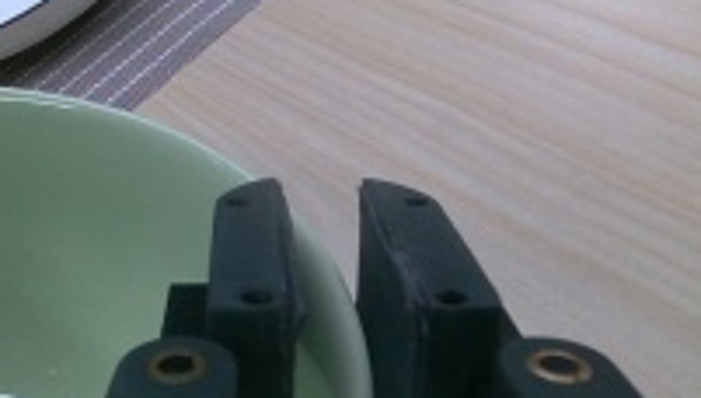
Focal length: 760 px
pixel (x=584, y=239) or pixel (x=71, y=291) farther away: pixel (x=584, y=239)
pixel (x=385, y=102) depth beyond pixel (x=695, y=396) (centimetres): 7.5
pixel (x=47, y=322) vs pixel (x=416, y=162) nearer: pixel (x=47, y=322)
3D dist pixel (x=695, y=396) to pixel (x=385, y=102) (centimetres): 12.2
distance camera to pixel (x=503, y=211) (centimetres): 21.2
